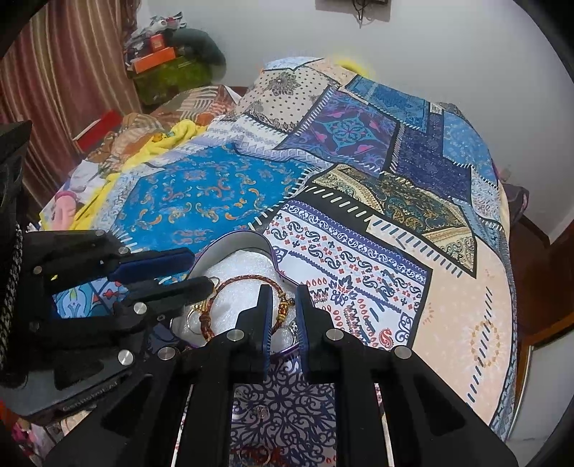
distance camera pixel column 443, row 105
Looks like 17.8 inches.
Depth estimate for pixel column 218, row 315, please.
That's 5.8 inches.
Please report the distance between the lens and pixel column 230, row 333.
Estimated at 3.1 inches.
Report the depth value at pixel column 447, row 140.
Maybe 16.1 inches.
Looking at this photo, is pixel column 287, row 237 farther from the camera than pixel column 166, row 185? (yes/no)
No
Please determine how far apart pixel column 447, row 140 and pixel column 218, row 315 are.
Somewhere around 24.5 inches.
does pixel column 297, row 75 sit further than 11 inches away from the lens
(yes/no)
Yes
